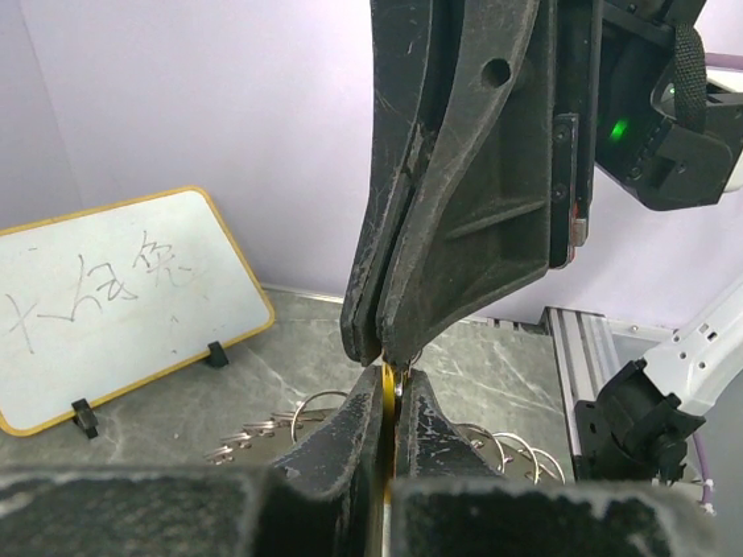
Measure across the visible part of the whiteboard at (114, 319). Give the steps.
Real span ≈ 21.3 cm
Edge pixels: (68, 215), (143, 384)
Span in the image = √((143 - 68)² + (384 - 215)²) = 185 px
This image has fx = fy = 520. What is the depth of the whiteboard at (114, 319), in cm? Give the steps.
Depth = focal length × real span / span in the image = 520 × 21.3 / 185 = 59.9 cm
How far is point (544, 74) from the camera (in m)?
0.149
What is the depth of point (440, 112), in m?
0.143
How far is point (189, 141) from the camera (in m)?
0.681
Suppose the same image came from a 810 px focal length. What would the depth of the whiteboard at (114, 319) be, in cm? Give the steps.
Depth = focal length × real span / span in the image = 810 × 21.3 / 185 = 93.3 cm
